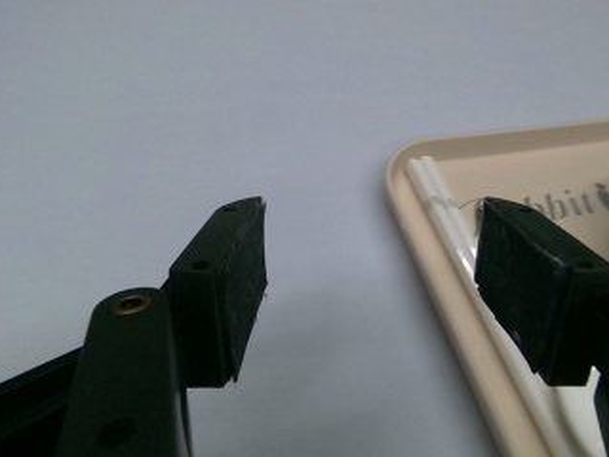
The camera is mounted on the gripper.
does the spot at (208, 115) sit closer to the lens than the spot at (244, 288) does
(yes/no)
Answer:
No.
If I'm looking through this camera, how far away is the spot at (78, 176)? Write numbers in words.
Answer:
Twenty-one centimetres.
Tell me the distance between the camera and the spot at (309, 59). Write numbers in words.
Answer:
Twenty-eight centimetres.
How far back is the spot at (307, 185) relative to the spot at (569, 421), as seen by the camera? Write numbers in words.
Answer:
Seven centimetres.
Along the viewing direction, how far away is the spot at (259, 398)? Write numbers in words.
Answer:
Fifteen centimetres.
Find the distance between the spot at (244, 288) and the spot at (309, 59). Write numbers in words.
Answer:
Twenty-three centimetres.
